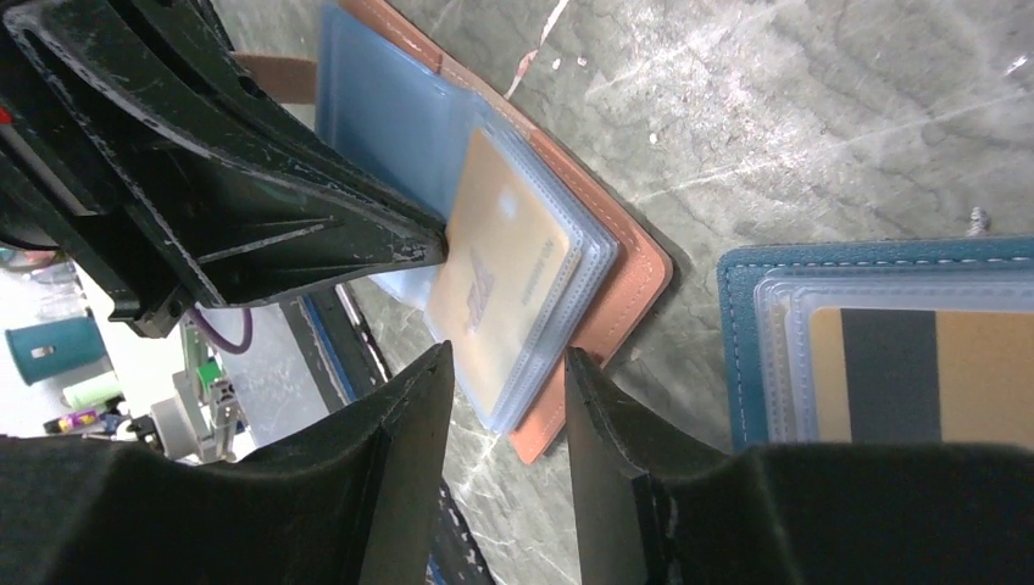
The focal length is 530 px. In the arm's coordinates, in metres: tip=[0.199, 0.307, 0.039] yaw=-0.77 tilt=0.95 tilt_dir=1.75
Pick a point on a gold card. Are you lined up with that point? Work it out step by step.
Gold card: at (507, 265)
Spot straight below the gripper: (539, 342)
Gap right in the image ≈ -0.017 m
Gap up in the image ≈ 0.020 m
Image right, in the arm's axes = (cos(yaw), sin(yaw)) = (cos(-0.77), sin(-0.77)) = (0.718, -0.696)
Image up, in the arm's axes = (-sin(yaw), cos(yaw)) = (0.696, 0.718)
Move = gap right · image right + gap up · image up = -0.017 · (0.718, -0.696) + 0.020 · (0.696, 0.718) = (0.002, 0.026) m
New position = tip + move = (0.199, 0.307) + (0.002, 0.026) = (0.201, 0.333) m
Distance to move = √(0.002² + 0.026²) = 0.026 m
Lined up (within 0.02 m)? 0.026 ≥ 0.02, so no
